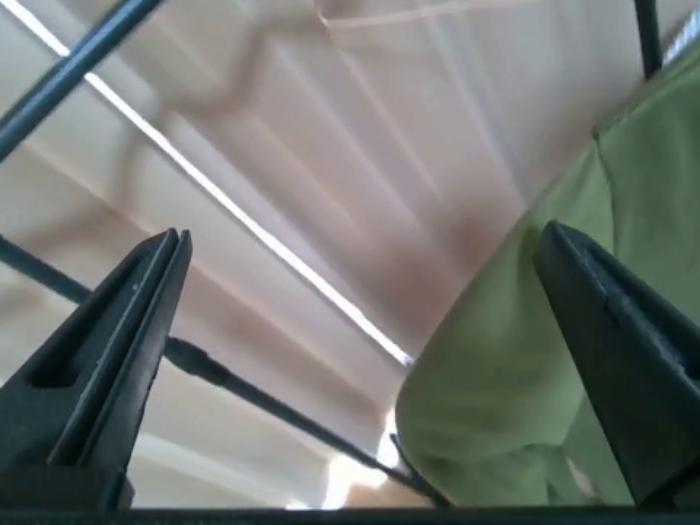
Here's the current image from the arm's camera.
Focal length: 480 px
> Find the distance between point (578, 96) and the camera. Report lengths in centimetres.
90.5 centimetres from the camera.
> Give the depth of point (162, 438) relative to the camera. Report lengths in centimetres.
Maybe 80.1 centimetres.
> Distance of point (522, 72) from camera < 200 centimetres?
Yes
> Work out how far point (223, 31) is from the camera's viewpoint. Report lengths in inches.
21.7 inches or so.
